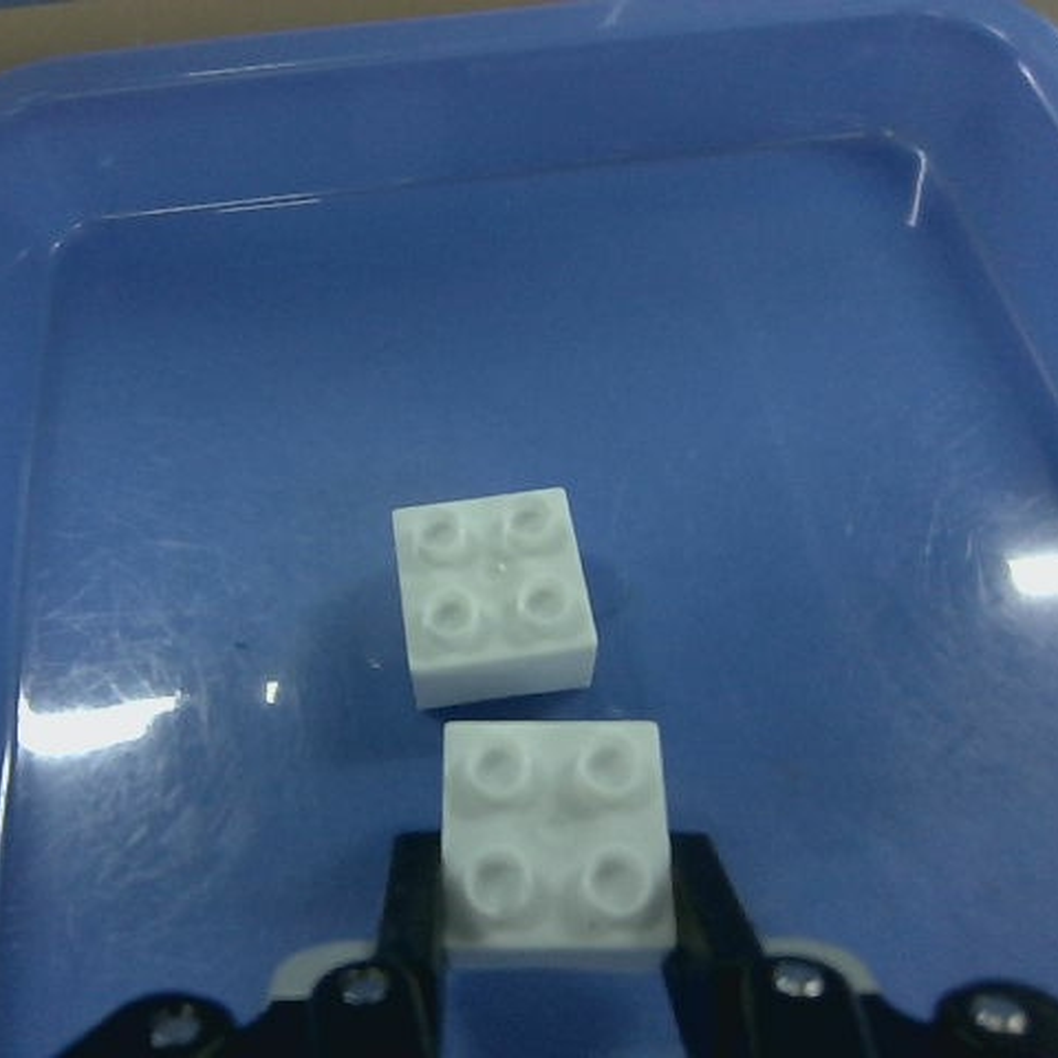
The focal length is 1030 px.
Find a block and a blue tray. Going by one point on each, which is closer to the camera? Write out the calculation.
Block: at (499, 622), depth ≈ 17.3 cm
Blue tray: at (792, 281), depth ≈ 23.8 cm
Comparison: 17.3 < 23.8
Closer to the camera: block
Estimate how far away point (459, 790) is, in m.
0.147
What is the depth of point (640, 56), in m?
0.241
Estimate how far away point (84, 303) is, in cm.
23.8
